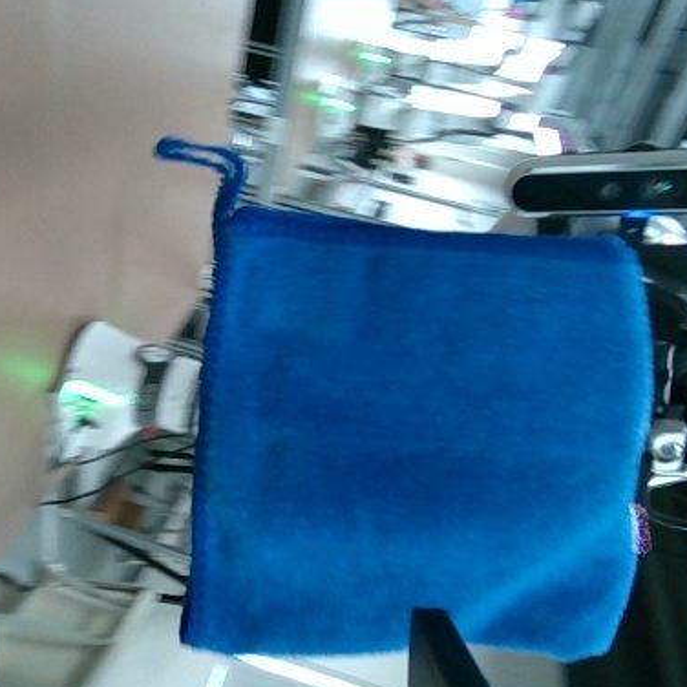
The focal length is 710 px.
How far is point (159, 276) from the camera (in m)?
1.312
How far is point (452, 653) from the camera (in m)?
0.127
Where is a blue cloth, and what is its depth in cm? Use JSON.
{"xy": [424, 415], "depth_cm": 20.3}
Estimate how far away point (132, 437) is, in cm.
106.8
